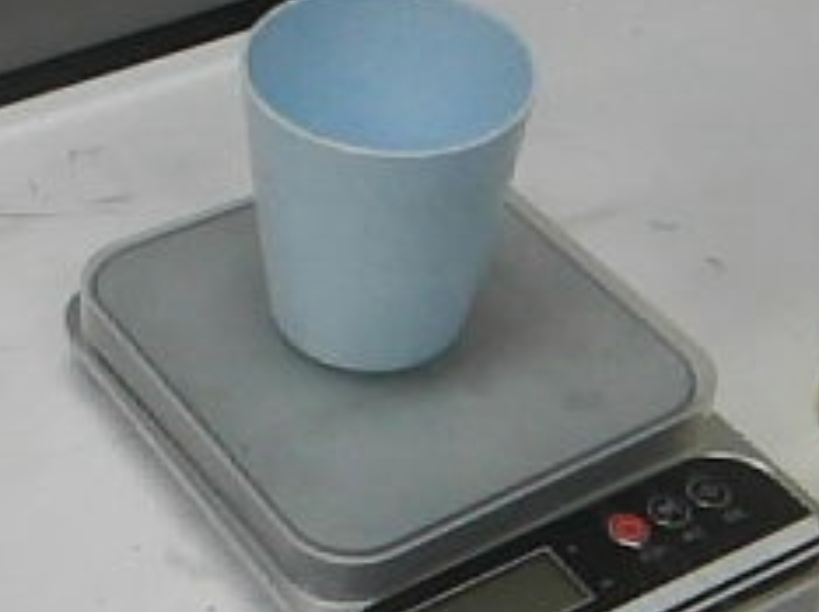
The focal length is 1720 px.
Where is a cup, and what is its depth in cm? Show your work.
Pixel: (390, 92)
Edge pixels: (253, 178), (509, 178)
Size in the image = 509 − 253 = 256 px
Real size ≈ 6.4 cm
Distance = focal length × real size ÷ size in the image = 1720 × 6.4 ÷ 256 = 43.0 cm
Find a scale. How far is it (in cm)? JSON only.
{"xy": [512, 536], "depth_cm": 45.8}
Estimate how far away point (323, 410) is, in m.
0.467
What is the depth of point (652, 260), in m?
0.579
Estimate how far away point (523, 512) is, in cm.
45.8
